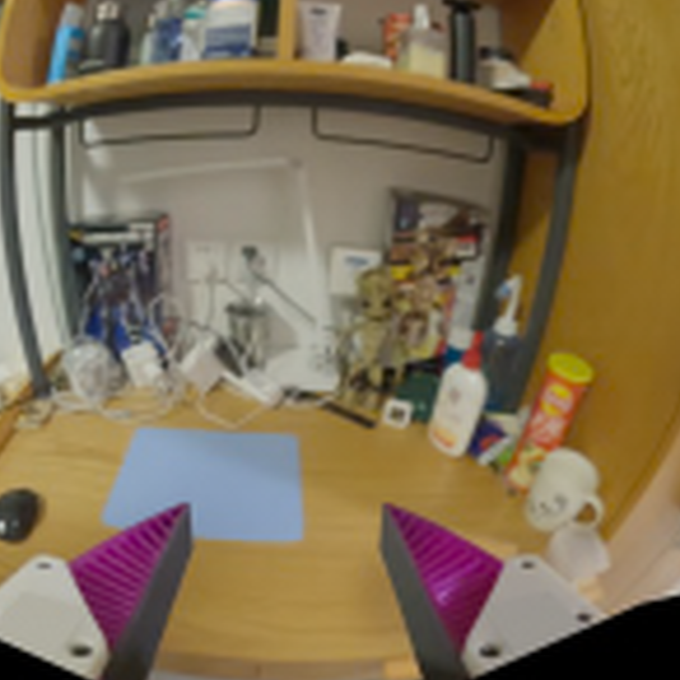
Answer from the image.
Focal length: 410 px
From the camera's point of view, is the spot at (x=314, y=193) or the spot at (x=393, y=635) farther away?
the spot at (x=314, y=193)
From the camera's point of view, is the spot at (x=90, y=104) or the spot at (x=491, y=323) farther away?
the spot at (x=491, y=323)
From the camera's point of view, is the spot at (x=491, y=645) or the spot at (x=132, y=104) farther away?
the spot at (x=132, y=104)
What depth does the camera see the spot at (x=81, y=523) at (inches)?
16.4 in
